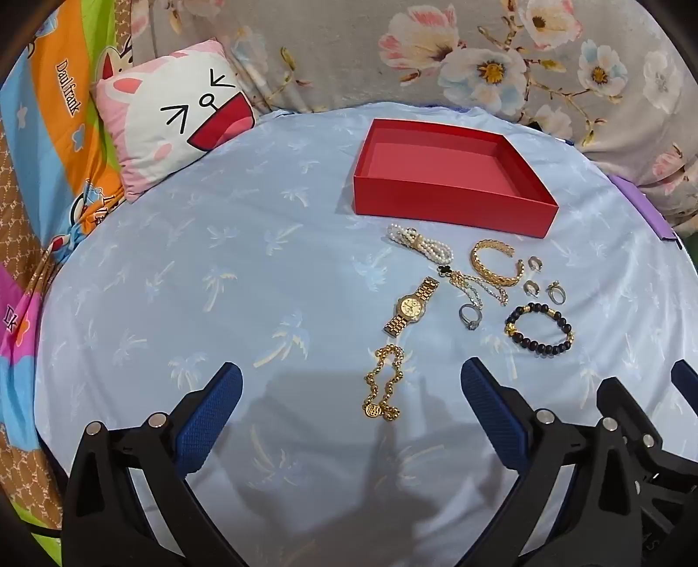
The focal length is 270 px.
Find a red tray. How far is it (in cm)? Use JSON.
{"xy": [415, 170], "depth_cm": 37.0}
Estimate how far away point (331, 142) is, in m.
0.445
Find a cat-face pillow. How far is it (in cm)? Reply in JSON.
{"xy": [165, 111], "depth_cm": 36.1}
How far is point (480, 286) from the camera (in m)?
0.226
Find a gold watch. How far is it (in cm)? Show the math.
Position in the image: (410, 308)
Edges: (399, 300), (423, 313)
Size in the image = sqrt((423 - 399)^2 + (313 - 300)^2) = 27 px
Actual size: about 2.2 cm
Depth = focal length * actual size / size in the image = 270 * 2.2 / 27 = 22.0 cm
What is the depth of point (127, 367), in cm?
17.9
